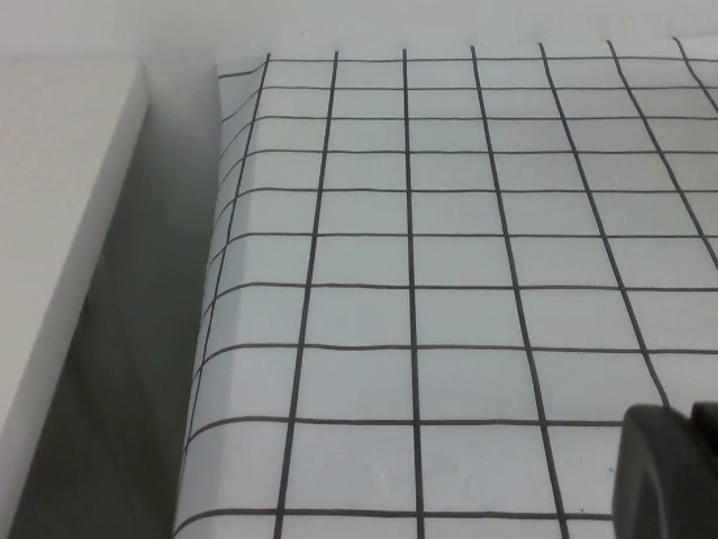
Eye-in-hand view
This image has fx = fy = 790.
What's nearer the camera in this picture, the surface at (49, 275) or the surface at (12, 158)? Tell me briefly.
The surface at (49, 275), by the look of it.

The surface at (464, 301) and the surface at (315, 106): which of them is farther from the lens? Tell me briefly.
It would be the surface at (315, 106).

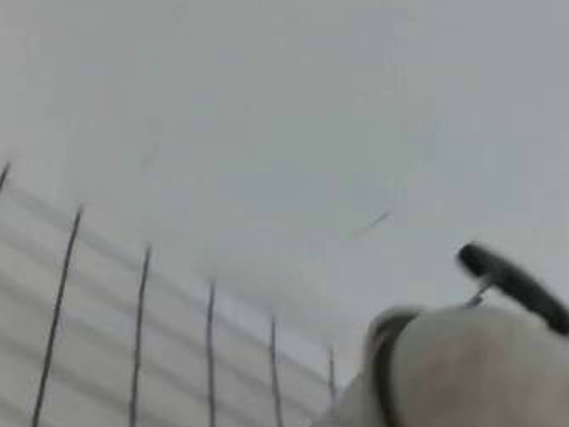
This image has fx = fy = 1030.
What's nearer the camera in this picture, the surface at (204, 120) or the surface at (426, 414)? Tell me briefly.
The surface at (426, 414), by the look of it.

